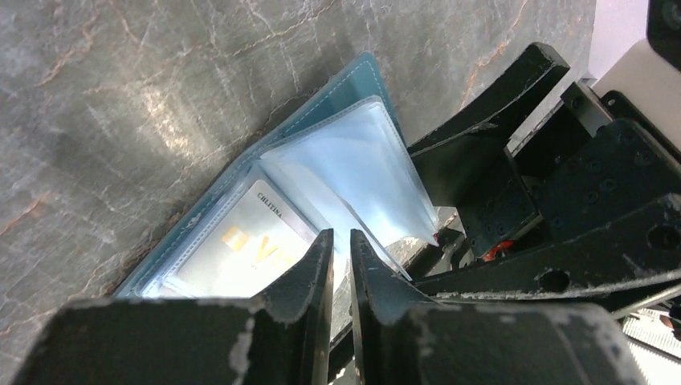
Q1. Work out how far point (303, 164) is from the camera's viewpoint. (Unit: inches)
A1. 6.2

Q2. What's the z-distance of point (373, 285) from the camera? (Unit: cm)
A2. 8.5

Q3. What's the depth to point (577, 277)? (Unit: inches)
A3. 4.6

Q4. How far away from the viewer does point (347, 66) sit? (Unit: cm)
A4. 17.6

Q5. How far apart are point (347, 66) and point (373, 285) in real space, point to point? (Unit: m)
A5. 0.126

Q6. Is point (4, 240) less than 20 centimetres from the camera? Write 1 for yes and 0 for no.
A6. 1

